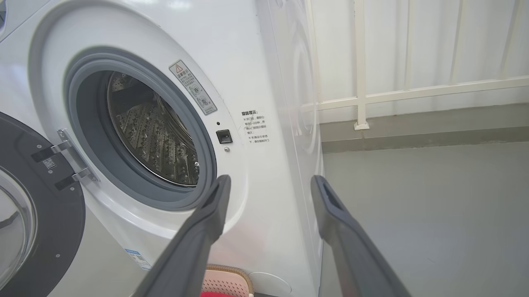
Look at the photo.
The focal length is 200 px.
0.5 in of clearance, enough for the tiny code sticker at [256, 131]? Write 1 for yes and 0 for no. 0
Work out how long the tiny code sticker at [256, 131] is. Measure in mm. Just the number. 44
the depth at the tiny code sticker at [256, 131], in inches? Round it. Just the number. 10
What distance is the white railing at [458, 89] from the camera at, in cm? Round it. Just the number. 78
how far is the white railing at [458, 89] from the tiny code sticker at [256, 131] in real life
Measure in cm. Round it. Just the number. 97
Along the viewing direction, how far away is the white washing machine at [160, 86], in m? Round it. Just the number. 0.28
